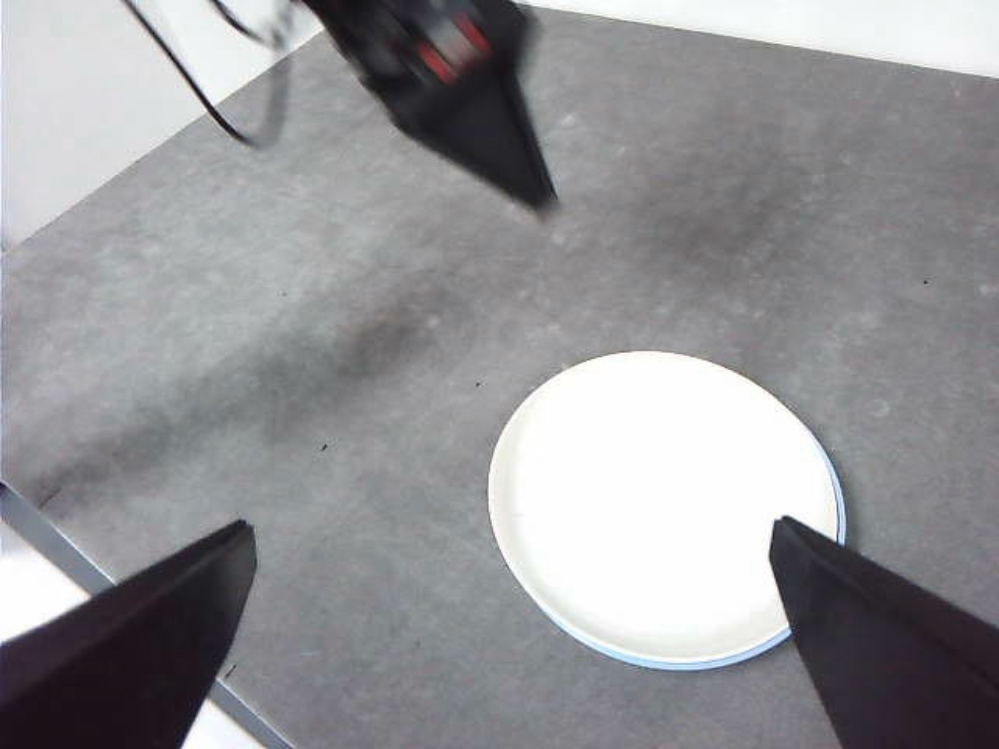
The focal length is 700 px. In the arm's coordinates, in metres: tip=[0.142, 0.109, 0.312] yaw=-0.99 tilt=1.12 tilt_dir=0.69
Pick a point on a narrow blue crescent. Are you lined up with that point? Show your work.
Narrow blue crescent: pixel (706, 663)
Where the gripper would land if lowered vertically: below the picture
Gap right in the picture ≈ 0.047 m
Gap up in the picture ≈ 0.075 m
Picture right, in the arm's axes = (cos(yaw), sin(yaw)) = (cos(-0.99), sin(-0.99)) = (0.549, -0.836)
Picture up, in the arm's axes = (-sin(yaw), cos(yaw)) = (0.836, 0.549)
Move = gap right × picture right + gap up × picture up = 0.047 × (0.549, -0.836) + 0.075 × (0.836, 0.549) = (0.089, 0.002) m
New position = tip + move = (0.142, 0.109) + (0.089, 0.002) = (0.231, 0.111) m
Distance to move = √(0.089² + 0.002²) = 0.089 m
Lined up (within 0.02 m)? 0.089 ≥ 0.02, so no
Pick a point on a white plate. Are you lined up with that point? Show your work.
White plate: pixel (664, 500)
Where the gripper would land if lowered vertically: below the picture
Gap right in the picture ≈ 0.039 m
Gap up in the picture ≈ 0.179 m
Picture right, in the arm's axes = (cos(yaw), sin(yaw)) = (cos(-0.99), sin(-0.99)) = (0.549, -0.836)
Picture up, in the arm's axes = (-sin(yaw), cos(yaw)) = (0.836, 0.549)
Move = gap right × picture right + gap up × picture up = 0.039 × (0.549, -0.836) + 0.179 × (0.836, 0.549) = (0.171, 0.066) m
New position = tip + move = (0.142, 0.109) + (0.171, 0.066) = (0.313, 0.175) m
Distance to move = √(0.171² + 0.066²) = 0.183 m
Lined up (within 0.02 m)? 0.183 ≥ 0.02, so no
